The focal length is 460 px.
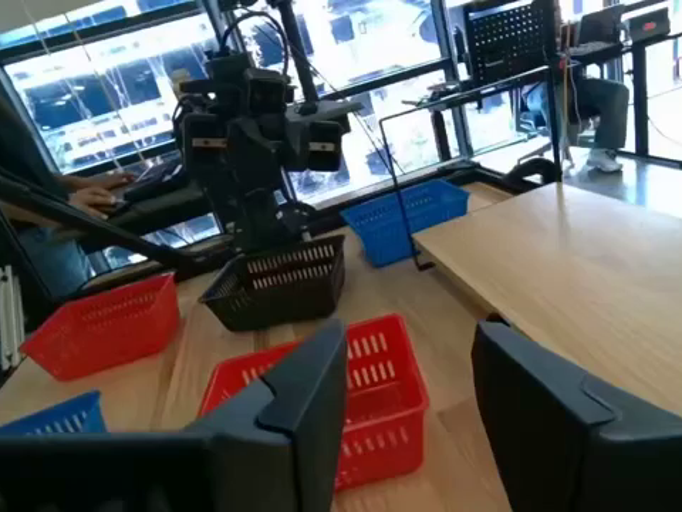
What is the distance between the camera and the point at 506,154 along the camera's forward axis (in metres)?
3.369

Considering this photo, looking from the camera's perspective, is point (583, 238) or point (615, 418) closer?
point (615, 418)

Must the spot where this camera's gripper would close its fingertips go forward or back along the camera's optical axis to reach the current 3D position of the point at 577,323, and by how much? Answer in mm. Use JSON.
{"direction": "forward", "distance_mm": 196}

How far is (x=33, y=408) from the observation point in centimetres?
50.7

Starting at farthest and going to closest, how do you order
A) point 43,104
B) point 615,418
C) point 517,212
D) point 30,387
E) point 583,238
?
point 43,104 > point 30,387 > point 517,212 > point 583,238 > point 615,418

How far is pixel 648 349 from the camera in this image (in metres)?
0.265

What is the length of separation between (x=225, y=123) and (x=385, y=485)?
17.26 inches

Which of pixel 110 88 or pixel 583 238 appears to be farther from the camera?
pixel 110 88

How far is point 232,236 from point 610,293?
1.994ft

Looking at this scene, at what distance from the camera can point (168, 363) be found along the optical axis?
50.9 cm

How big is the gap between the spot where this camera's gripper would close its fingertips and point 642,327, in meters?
0.248

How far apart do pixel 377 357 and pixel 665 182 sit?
10.205 ft

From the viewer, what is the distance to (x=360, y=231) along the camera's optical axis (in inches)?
22.13

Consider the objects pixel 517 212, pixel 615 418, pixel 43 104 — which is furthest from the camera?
pixel 43 104

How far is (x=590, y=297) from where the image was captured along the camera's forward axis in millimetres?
323

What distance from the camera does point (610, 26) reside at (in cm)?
277.3

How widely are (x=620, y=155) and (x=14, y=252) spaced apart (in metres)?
3.655

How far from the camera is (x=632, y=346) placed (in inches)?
10.65

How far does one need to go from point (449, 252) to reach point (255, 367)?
0.706 feet

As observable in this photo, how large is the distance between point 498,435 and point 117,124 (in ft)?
12.603

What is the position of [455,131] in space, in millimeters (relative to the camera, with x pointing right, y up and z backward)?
(849, 920, -3374)

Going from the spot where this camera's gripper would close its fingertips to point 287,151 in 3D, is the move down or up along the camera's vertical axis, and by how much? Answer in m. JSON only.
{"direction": "up", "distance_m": 0.146}

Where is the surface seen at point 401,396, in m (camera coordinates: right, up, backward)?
(0.046, -0.107, -0.349)

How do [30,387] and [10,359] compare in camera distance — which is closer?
[30,387]

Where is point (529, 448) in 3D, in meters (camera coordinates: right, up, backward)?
(0.032, -0.032, -0.075)

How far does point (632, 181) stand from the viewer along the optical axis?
9.409ft

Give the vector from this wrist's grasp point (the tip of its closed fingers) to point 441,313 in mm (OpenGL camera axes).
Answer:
(78, -35, -325)
